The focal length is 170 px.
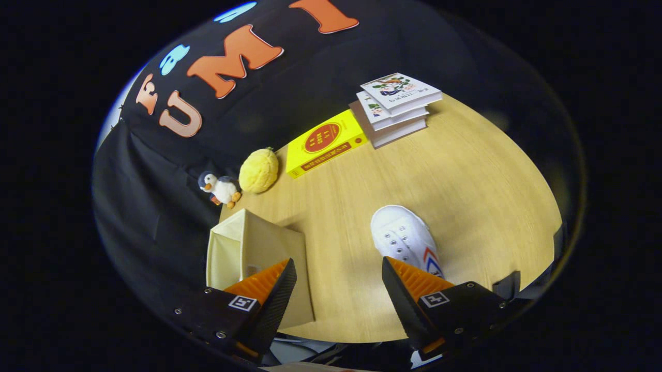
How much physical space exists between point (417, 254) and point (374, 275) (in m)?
0.10

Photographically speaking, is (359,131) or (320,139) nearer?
(359,131)

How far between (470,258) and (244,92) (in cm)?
92.0

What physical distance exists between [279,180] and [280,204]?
0.13 metres

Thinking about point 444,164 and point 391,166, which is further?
point 391,166

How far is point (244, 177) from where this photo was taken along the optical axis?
1.726 feet

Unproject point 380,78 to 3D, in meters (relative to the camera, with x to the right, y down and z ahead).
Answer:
(0.158, -0.467, 0.461)

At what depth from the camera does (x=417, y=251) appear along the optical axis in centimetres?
20.8

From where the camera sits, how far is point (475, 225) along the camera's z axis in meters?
0.22

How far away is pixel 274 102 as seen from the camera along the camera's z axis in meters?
0.59

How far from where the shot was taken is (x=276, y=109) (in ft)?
2.06

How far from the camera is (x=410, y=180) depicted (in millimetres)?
331

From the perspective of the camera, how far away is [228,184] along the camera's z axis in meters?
0.66

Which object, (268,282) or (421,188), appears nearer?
(268,282)

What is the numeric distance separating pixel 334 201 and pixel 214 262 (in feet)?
1.20

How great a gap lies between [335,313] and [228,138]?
0.95 metres

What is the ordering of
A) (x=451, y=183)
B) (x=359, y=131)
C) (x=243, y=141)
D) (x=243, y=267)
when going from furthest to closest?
(x=243, y=141) → (x=359, y=131) → (x=451, y=183) → (x=243, y=267)

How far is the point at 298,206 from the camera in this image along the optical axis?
46.1 cm

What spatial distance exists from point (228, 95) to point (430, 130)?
78.9 centimetres

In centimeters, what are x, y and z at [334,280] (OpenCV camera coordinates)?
(-0.4, 20.1, 29.5)

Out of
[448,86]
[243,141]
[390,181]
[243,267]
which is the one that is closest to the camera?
[243,267]

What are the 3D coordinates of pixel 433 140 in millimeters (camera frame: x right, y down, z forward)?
(234, -143, 346)

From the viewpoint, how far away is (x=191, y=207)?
0.89 meters
